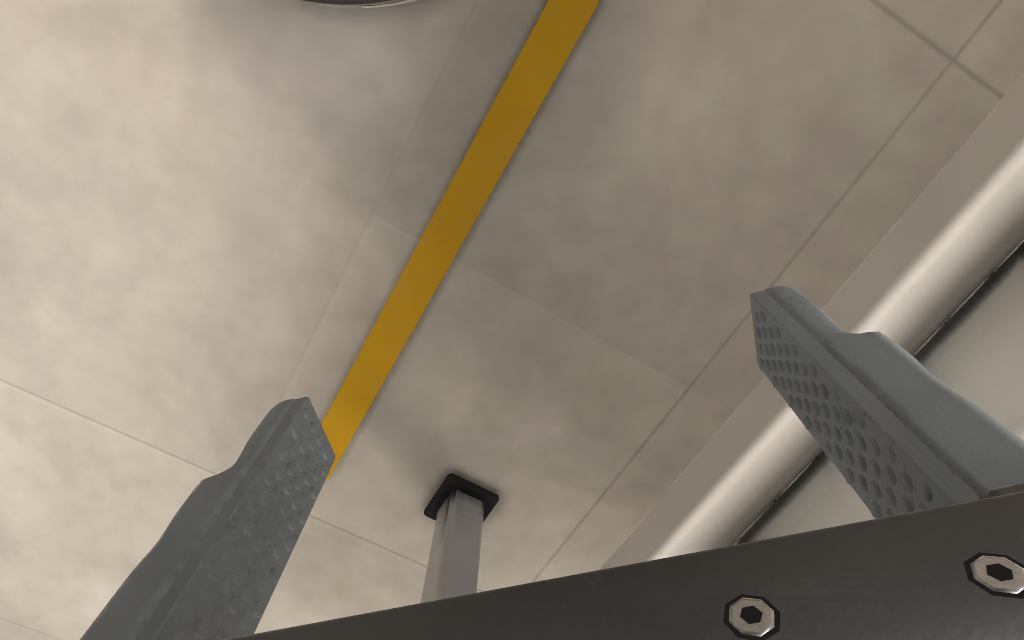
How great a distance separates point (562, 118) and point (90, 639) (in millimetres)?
859

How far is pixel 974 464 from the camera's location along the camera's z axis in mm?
78

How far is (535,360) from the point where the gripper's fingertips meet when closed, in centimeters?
87.5

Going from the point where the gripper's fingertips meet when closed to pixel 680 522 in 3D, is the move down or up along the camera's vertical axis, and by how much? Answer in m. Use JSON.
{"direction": "down", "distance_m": 0.064}

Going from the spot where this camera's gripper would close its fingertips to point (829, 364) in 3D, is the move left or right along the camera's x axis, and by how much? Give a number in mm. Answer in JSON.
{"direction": "right", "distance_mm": 52}

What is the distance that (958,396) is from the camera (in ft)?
0.298

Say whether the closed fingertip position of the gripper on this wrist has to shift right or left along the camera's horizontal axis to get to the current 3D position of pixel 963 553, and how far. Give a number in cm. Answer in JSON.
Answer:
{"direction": "right", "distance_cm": 3.6}

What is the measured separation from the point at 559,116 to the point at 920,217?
72.1 cm

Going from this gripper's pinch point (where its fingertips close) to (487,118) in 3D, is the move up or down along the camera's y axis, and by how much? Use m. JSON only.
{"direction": "up", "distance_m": 0.304}

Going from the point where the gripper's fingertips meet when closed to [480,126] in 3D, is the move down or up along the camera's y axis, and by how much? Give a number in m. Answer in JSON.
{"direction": "up", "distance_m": 0.296}

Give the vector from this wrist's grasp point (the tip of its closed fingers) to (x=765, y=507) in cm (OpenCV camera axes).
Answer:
(9.2, 5.6, 7.8)

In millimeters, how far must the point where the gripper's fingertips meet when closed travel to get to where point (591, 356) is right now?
879

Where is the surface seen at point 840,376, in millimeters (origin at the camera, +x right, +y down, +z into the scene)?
(56, 10, 103)

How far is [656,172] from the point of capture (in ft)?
2.942

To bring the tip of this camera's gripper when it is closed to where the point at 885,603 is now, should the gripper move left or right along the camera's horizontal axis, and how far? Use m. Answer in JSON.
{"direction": "right", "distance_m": 0.028}

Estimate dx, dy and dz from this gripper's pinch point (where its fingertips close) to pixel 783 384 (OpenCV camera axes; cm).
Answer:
(5.4, -0.1, -2.2)

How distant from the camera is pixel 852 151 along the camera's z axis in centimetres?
88.0

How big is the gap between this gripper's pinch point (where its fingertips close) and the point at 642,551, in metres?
0.135

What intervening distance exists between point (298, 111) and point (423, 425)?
553 mm

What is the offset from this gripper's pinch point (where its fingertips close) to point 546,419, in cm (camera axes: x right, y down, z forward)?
(5.7, 16.1, 91.9)
